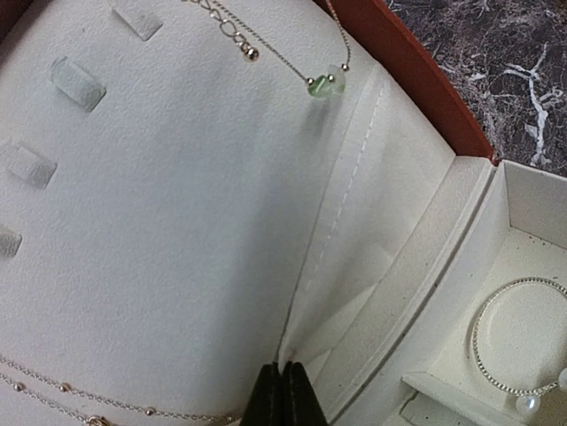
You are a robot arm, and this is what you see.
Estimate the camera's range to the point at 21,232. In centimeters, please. approximately 6.3 cm
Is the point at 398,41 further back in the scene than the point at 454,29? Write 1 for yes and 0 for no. 0
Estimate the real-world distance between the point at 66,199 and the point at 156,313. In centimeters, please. approximately 4.1 cm
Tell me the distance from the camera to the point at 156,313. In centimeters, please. approximately 8.1 cm
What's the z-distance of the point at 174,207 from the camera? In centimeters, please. approximately 7.7 cm
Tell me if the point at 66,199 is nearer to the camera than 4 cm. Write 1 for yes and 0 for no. 0
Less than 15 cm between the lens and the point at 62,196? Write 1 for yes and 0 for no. 1
